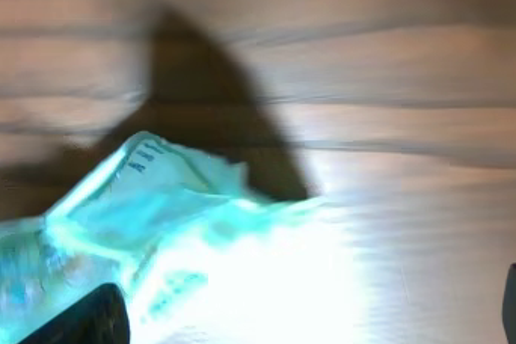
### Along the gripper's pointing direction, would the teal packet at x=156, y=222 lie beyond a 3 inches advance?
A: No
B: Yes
A

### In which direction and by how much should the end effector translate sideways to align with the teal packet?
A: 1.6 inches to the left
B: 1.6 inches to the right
A

